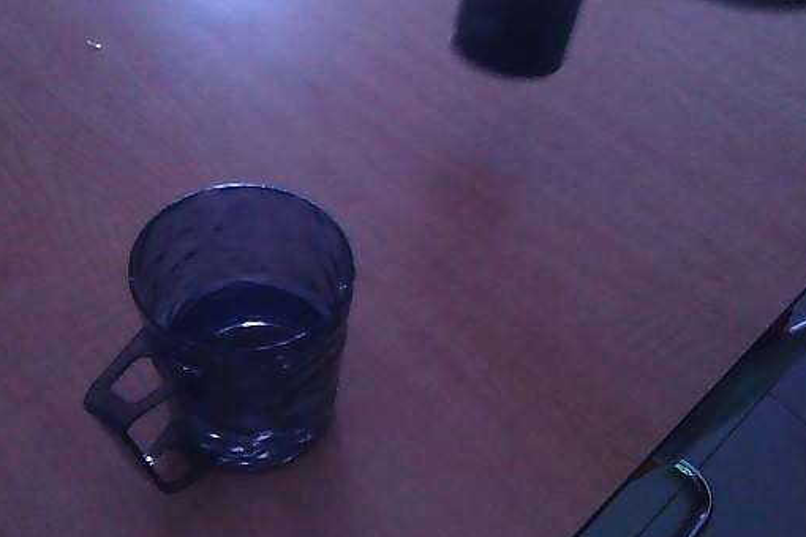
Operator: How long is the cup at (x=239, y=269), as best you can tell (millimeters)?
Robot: 130 millimeters
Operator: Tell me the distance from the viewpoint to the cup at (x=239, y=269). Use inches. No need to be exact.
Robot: 12 inches
